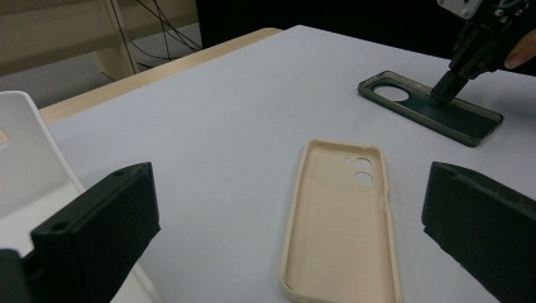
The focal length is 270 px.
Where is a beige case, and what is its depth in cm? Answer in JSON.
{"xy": [339, 268], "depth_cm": 20.5}
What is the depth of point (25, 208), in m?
0.245
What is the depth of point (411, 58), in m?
0.484
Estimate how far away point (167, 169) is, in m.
0.287
